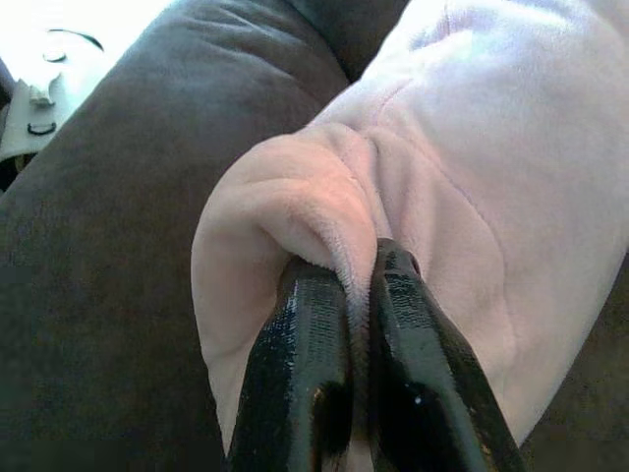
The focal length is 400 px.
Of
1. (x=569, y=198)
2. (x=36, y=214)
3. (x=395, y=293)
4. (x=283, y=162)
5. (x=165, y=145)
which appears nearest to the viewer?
(x=395, y=293)

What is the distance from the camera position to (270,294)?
0.323 feet

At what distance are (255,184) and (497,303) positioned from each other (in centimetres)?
7.1

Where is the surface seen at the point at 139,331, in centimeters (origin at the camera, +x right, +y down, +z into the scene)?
(-11.0, 6.1, 24.4)

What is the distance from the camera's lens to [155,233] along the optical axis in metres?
0.28

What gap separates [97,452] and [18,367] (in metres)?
0.07

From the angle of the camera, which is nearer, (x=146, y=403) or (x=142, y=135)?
(x=146, y=403)

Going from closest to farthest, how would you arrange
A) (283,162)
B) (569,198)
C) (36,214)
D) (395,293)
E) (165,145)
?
(395,293)
(283,162)
(569,198)
(36,214)
(165,145)

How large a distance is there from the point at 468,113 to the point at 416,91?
21 millimetres

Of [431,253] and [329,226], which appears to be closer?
[329,226]

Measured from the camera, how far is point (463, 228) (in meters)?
0.11

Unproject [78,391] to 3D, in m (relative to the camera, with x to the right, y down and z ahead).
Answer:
(-0.134, 0.089, 0.221)

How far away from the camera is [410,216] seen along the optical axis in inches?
4.16

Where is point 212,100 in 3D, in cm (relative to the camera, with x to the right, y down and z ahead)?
(-9.5, -12.1, 36.0)

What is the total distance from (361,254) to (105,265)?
0.23 m

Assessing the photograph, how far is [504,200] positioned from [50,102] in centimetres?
88.1

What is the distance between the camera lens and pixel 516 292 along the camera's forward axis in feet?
0.36

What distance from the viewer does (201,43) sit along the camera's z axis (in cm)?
41.0

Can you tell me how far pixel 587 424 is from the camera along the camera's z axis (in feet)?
1.26

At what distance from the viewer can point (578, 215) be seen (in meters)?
0.12

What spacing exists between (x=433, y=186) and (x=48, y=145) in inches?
12.98

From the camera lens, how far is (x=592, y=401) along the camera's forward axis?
1.285 ft

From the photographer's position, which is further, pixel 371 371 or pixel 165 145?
pixel 165 145
